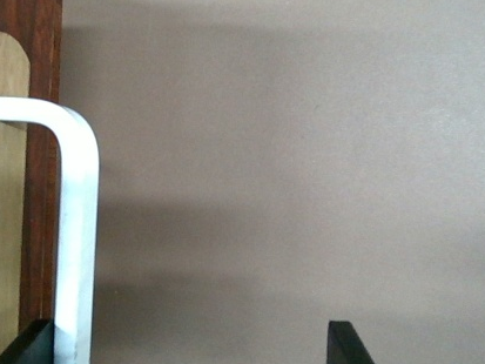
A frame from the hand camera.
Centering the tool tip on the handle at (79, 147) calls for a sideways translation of 3.3 centimeters left.
